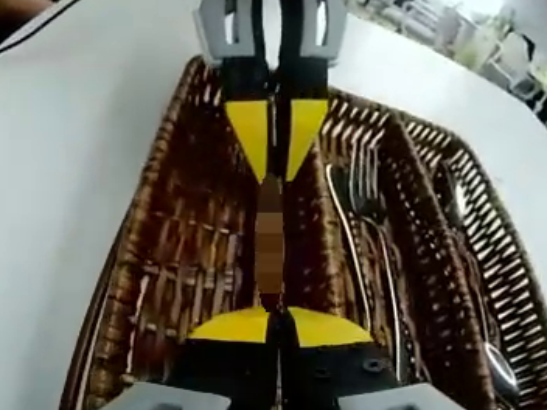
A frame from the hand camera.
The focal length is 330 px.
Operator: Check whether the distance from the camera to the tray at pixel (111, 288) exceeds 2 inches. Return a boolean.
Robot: true
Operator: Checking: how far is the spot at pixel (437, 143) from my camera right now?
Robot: 10.7 inches
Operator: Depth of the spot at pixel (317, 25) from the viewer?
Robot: 6.0 inches
